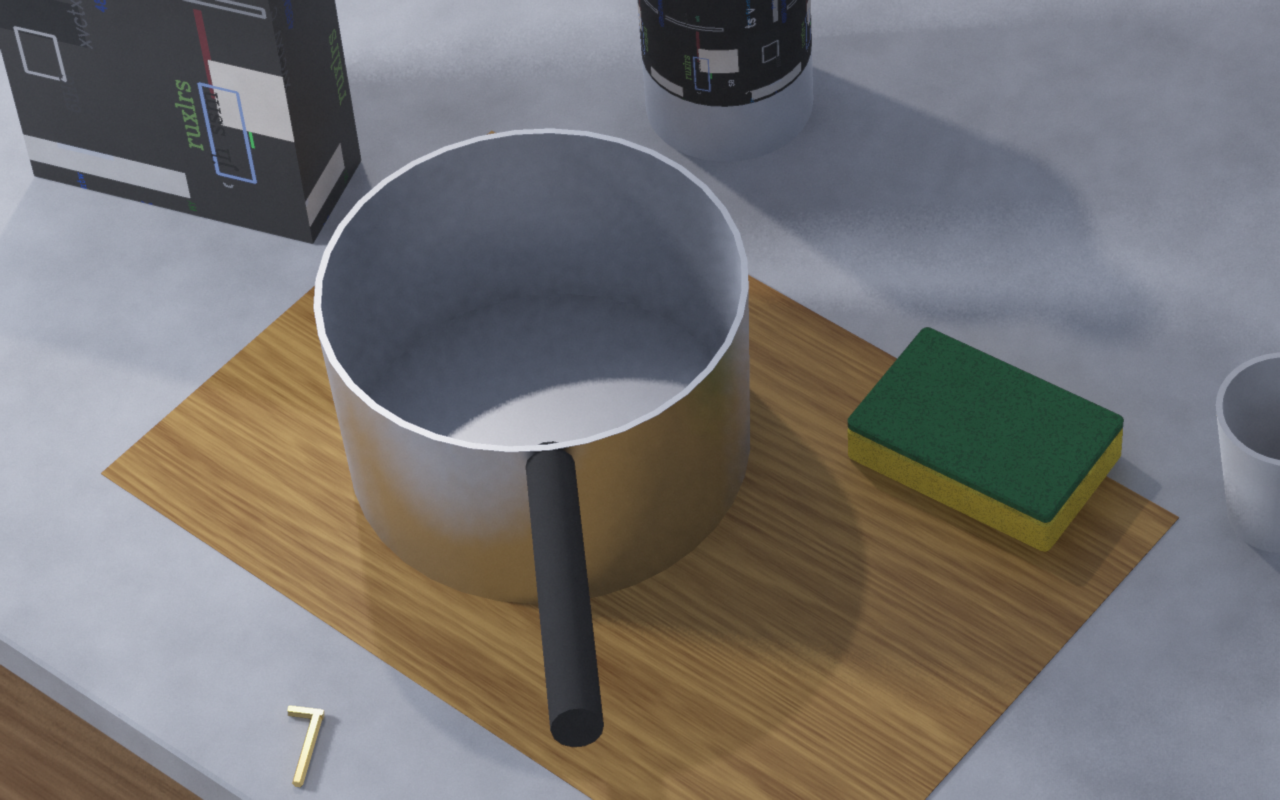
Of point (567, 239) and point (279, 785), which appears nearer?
point (279, 785)

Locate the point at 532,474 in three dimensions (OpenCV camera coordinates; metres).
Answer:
(-0.047, 0.033, 1.575)

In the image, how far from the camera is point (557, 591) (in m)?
1.508

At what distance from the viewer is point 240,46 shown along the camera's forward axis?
1.732m

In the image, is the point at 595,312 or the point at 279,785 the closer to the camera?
the point at 279,785

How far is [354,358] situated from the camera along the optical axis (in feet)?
5.653

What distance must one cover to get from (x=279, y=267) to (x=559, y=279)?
5.83 inches

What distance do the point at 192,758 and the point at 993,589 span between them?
376 mm

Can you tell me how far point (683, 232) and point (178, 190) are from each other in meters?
0.284

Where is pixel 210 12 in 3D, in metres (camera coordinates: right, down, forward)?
(-0.206, -0.186, 1.721)

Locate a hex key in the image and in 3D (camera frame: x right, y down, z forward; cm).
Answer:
(308,741), at (-15.0, 15.4, 162.3)

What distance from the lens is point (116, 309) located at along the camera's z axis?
5.931ft

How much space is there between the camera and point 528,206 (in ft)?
5.724

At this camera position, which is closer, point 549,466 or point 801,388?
point 549,466

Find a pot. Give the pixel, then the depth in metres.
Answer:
(535, 349), 1.768 metres

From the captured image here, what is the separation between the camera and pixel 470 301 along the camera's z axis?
1.782 meters

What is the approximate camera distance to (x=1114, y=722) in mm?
1610

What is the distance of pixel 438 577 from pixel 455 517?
0.057 m

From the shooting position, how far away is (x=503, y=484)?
5.253ft
